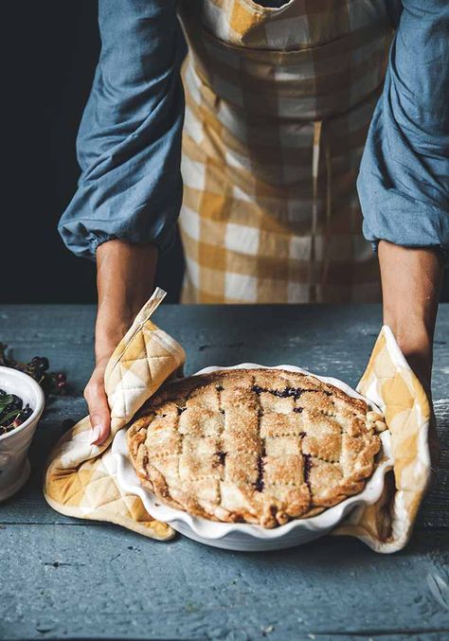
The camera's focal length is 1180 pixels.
What is the depth value of the baked pie? Answer in a sentence.
From where the picture was taken, the baked pie is about 118.0 centimeters away.
how long is the thing, the baked pie
Answer in a sentence.
The longest side of the baked pie is approximately 25.0 centimeters.
